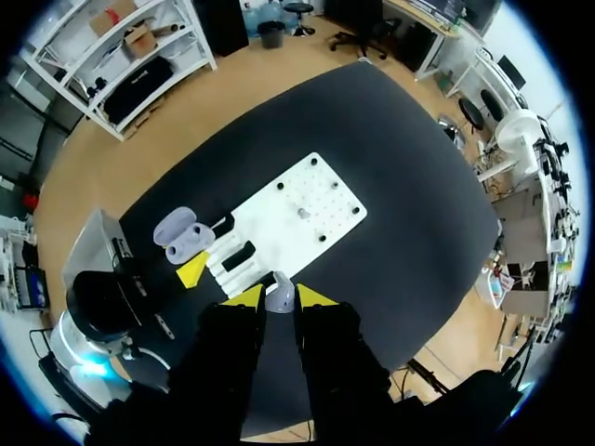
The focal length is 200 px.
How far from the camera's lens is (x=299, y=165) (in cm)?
36.7

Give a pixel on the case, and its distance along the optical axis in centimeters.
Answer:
(181,232), 16.6 centimeters

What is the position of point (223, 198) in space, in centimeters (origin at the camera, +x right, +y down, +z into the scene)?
(-12.2, -3.6, 37.0)

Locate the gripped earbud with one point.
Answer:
(280, 293)

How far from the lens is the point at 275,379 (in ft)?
0.966

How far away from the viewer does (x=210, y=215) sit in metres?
0.365

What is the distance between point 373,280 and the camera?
32.8 centimetres

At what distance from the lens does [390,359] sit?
29.2 cm

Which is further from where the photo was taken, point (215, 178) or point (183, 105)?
point (183, 105)

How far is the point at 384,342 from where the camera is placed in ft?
0.989

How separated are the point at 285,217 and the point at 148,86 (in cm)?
186.7

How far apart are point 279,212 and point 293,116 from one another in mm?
220

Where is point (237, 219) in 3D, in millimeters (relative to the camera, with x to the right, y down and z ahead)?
(-89, 6, 353)

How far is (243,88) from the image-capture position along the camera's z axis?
1.321 meters

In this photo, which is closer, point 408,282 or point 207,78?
point 408,282

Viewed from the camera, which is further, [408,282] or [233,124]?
[233,124]

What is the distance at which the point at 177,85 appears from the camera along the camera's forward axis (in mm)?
1397

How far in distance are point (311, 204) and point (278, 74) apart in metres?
1.528

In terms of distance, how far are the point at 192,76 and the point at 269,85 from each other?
2.769 feet
